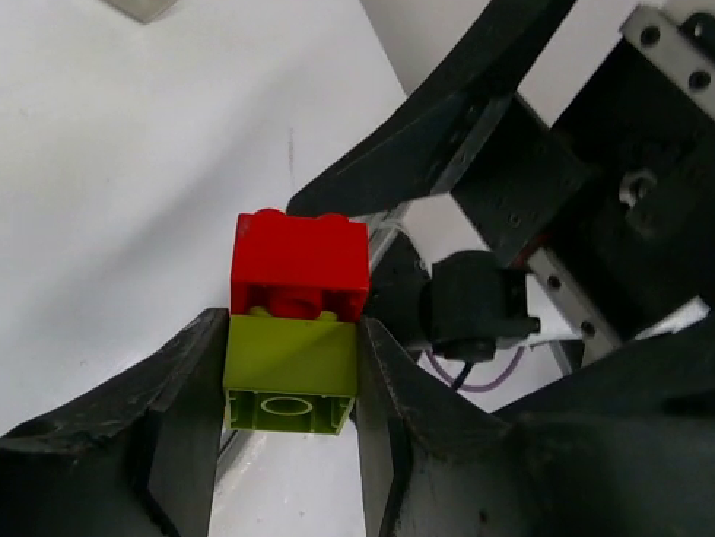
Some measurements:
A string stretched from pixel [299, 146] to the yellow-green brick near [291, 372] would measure 0.406 m.
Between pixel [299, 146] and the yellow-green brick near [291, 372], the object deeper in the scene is pixel [299, 146].
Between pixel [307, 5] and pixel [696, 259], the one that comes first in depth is pixel [696, 259].
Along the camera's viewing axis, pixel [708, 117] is 0.170 m out.
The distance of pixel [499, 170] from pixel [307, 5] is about 0.420 m.
